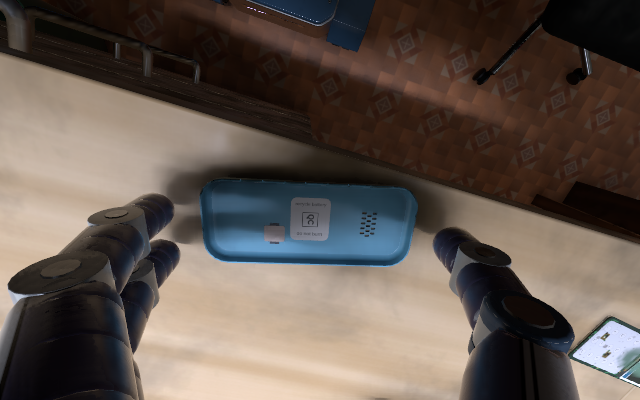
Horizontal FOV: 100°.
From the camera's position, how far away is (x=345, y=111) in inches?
40.70

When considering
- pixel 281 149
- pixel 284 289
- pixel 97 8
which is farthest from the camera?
pixel 97 8

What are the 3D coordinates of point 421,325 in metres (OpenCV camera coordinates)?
(0.067, 0.082, 0.176)

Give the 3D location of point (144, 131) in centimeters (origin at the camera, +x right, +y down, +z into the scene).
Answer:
(-8.2, -3.2, 12.6)

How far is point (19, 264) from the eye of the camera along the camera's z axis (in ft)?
0.484

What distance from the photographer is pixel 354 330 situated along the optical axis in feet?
0.573

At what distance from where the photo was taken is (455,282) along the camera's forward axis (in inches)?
4.27

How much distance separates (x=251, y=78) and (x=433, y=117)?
71.2 centimetres

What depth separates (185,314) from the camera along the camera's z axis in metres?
0.164

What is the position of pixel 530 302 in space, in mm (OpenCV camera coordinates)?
(60, 29, 77)

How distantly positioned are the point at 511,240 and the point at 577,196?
1.414 metres

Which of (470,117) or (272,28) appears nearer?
(272,28)

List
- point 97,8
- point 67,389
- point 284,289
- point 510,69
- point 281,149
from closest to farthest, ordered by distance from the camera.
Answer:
1. point 67,389
2. point 281,149
3. point 284,289
4. point 97,8
5. point 510,69

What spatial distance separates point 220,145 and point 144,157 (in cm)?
3.7

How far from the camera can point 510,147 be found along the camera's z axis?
111.2cm

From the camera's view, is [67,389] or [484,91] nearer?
[67,389]

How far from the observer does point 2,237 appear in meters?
0.141

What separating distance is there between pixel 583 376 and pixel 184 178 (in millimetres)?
308

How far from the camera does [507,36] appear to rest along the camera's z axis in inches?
38.07

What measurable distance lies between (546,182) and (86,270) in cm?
153.0

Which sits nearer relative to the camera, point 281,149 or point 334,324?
point 281,149

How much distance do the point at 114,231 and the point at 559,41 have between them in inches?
56.15

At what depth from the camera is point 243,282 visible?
15.8cm
